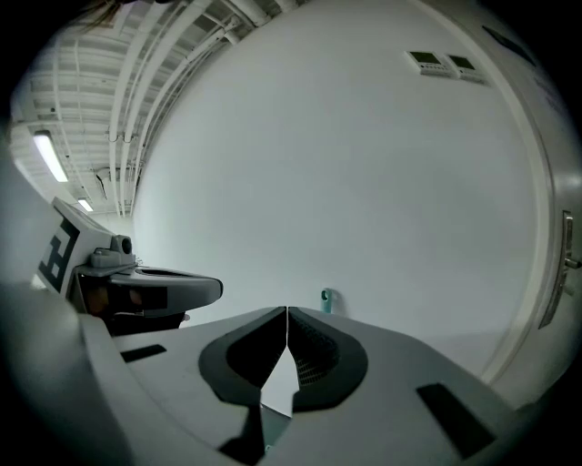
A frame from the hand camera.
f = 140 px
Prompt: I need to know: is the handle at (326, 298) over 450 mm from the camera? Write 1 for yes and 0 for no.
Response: 0

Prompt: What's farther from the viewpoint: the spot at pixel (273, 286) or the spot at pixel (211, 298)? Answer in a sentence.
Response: The more distant is the spot at pixel (273, 286).

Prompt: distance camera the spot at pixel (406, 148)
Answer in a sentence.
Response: The spot at pixel (406, 148) sits about 181 mm away.

